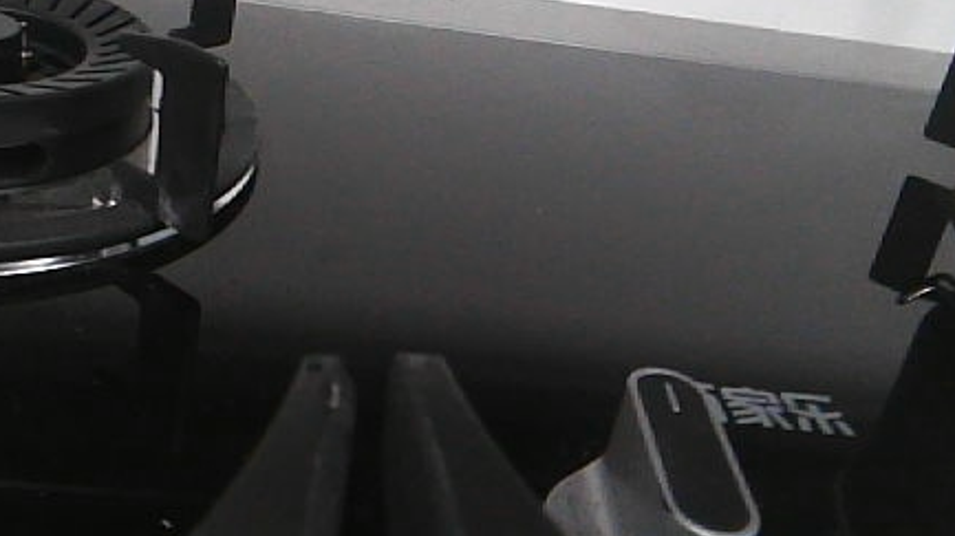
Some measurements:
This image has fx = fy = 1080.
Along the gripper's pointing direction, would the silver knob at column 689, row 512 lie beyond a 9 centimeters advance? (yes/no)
No.
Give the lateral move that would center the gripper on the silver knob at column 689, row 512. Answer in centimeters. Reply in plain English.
The lateral move that lines the hand up with the silver knob at column 689, row 512 is 5.0 centimeters to the right.
